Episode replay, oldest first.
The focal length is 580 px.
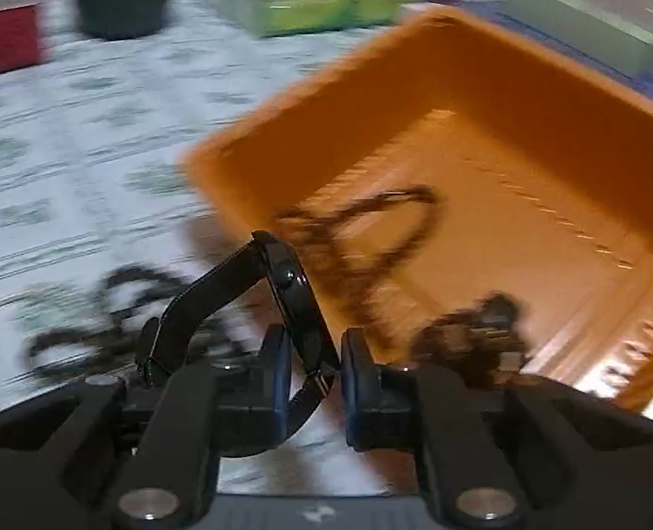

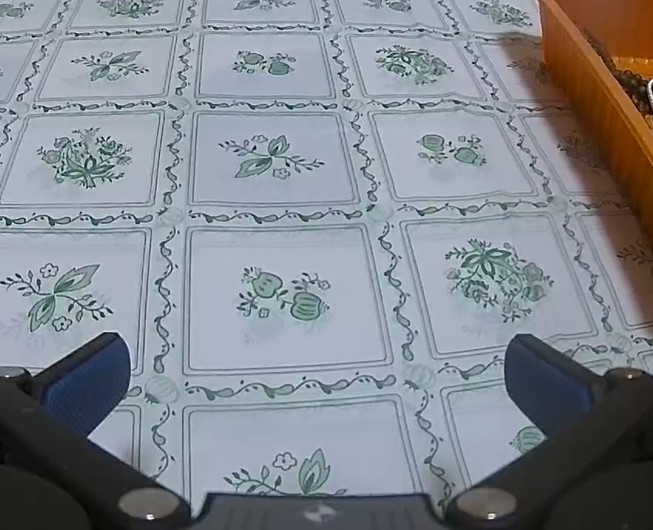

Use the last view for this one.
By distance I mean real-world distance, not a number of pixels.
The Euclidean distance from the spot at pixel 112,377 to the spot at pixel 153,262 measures 0.115 m.
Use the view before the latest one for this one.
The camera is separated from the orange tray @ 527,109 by 0.319 m.
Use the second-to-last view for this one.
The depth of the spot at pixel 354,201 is 0.338 m.
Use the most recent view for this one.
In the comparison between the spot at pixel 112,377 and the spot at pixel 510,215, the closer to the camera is the spot at pixel 112,377.
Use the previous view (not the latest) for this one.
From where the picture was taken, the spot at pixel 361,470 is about 0.223 m away.
